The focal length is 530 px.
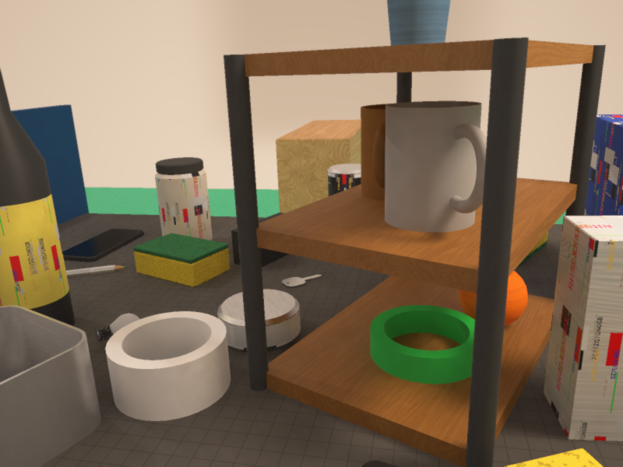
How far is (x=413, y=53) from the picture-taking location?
0.307 metres

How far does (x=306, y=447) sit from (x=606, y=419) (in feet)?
0.714

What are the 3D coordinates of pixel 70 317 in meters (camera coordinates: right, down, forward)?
(-0.268, 0.094, 0.585)

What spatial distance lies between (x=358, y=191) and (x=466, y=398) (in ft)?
0.732

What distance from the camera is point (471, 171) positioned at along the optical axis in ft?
1.279

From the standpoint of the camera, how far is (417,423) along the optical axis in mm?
387

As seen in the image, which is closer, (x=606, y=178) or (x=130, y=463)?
(x=130, y=463)

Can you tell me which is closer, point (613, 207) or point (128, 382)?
point (128, 382)

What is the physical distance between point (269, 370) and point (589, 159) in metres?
0.371

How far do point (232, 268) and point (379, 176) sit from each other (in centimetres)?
35.6

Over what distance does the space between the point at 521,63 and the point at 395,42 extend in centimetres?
22.3

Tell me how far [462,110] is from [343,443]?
25.8 cm

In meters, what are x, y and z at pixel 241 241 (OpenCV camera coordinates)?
(-0.056, 0.007, 0.420)

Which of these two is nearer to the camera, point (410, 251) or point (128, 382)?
point (410, 251)

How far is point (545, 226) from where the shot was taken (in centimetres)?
42.5

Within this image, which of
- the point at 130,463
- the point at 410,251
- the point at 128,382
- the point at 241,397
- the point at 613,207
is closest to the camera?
the point at 410,251

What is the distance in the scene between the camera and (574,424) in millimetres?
382

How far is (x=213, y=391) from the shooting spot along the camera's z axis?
442 mm

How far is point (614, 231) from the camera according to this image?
35.5 centimetres

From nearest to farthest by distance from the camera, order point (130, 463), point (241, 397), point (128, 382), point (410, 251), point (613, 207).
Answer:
1. point (410, 251)
2. point (130, 463)
3. point (128, 382)
4. point (241, 397)
5. point (613, 207)

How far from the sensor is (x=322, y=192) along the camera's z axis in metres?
2.280

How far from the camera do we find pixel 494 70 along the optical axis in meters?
0.277

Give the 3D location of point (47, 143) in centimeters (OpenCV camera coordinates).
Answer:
(-48.3, -16.5, 96.3)
